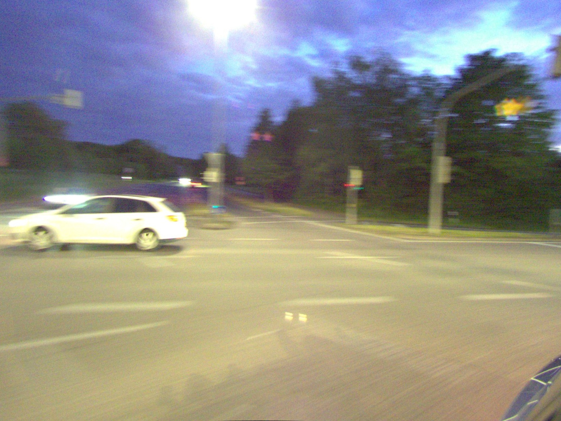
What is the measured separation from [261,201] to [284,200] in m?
4.41

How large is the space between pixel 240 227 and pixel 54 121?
144 feet

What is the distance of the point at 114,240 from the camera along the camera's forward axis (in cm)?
855

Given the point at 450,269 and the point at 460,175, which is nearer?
the point at 450,269

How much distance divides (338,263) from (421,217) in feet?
70.1

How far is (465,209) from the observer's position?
28.1 metres

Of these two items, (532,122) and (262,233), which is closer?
(262,233)

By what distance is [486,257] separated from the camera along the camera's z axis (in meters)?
9.90

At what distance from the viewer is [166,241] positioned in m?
8.86

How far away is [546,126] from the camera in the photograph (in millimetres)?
24302

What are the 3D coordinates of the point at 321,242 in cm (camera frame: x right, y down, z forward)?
(140, 106, 1201)

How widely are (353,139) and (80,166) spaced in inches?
1690

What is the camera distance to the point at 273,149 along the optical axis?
36079 millimetres

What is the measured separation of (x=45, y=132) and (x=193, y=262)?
52547 millimetres

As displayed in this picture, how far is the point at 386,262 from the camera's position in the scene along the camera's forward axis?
866cm

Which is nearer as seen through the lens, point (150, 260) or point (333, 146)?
point (150, 260)

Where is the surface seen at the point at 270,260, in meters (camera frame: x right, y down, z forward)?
(-0.23, 1.13, 8.15)

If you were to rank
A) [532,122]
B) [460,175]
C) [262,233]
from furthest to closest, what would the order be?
[460,175]
[532,122]
[262,233]

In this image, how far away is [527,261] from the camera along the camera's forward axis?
9588 millimetres

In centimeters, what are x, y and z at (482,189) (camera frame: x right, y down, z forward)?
(1527, -153, 2718)

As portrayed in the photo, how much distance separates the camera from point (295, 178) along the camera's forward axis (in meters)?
43.8

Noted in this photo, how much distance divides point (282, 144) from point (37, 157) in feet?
98.7

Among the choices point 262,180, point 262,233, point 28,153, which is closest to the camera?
point 262,233
